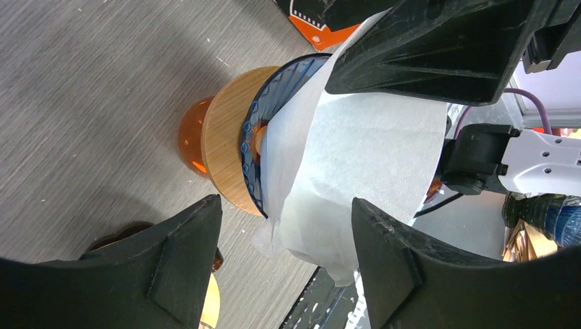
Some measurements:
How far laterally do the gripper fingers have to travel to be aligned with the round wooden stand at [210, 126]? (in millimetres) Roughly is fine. 44 left
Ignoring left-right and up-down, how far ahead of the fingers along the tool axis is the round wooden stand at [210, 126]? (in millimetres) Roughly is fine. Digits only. 47
